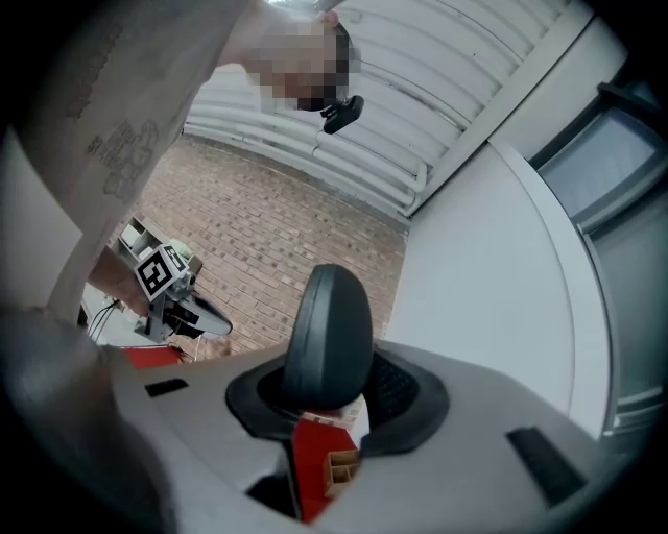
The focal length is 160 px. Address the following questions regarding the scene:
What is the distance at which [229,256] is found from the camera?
1.01 metres

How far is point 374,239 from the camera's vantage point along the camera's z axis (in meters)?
1.40

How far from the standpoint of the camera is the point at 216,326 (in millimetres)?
233

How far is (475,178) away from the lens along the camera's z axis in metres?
0.82

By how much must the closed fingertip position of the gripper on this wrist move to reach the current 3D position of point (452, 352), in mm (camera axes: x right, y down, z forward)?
(498, 328, 434)

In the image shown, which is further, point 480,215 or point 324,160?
point 324,160

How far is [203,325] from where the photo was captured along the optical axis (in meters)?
0.22

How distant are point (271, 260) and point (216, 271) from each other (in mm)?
406

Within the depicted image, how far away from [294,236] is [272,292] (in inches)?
18.29

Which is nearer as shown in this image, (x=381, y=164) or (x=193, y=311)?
(x=193, y=311)

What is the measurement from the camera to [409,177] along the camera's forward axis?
1134 millimetres

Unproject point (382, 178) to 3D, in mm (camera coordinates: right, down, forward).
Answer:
(422, -810, 1375)

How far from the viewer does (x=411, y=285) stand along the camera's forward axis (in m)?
1.11

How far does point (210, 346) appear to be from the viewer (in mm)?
765

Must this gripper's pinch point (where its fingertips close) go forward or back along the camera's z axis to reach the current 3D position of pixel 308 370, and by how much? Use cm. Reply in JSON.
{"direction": "back", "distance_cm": 4.6}

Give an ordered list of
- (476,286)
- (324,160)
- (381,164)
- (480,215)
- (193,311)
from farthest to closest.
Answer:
(324,160)
(381,164)
(480,215)
(476,286)
(193,311)

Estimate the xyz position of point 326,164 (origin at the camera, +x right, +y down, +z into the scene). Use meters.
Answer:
(-0.116, -0.953, 1.366)

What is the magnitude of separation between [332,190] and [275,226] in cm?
70.3

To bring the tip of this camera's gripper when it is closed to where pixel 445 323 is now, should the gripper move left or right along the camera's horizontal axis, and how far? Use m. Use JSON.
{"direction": "right", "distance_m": 0.530}

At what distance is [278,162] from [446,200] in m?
1.69

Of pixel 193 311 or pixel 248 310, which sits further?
pixel 248 310

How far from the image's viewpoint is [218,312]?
26.2 centimetres

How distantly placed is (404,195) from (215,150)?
7.048ft

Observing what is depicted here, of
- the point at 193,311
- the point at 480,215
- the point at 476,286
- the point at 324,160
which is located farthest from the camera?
the point at 324,160

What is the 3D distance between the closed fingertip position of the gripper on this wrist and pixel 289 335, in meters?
0.98

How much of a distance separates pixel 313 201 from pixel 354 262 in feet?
2.20

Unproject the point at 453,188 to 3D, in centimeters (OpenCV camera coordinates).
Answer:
(94.7, -62.1, 105.8)
